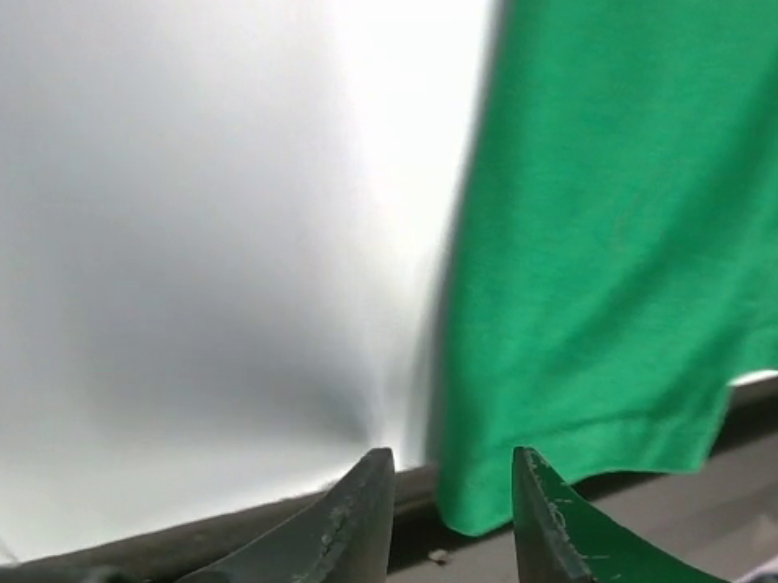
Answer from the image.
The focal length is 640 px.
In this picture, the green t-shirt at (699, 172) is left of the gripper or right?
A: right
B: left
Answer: A
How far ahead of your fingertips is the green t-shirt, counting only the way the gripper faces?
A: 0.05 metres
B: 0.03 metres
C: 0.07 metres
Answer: C
